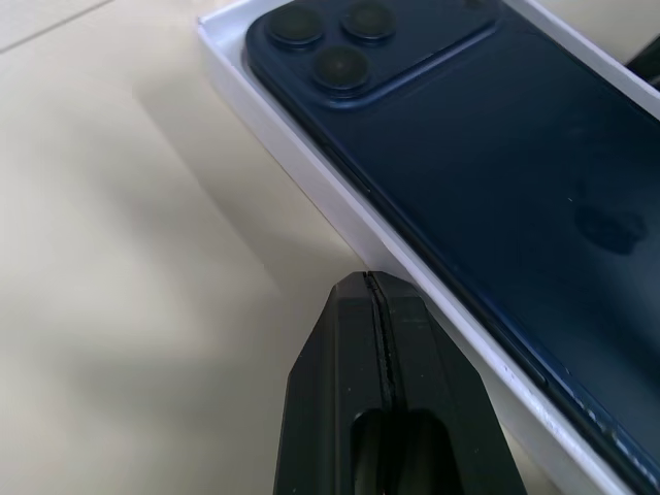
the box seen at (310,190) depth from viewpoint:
4.2 inches
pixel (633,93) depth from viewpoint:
4.3 inches
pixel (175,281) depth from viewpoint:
4.1 inches
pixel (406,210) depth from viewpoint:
3.5 inches
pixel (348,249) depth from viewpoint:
4.3 inches
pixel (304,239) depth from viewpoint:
4.4 inches
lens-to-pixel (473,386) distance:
2.4 inches
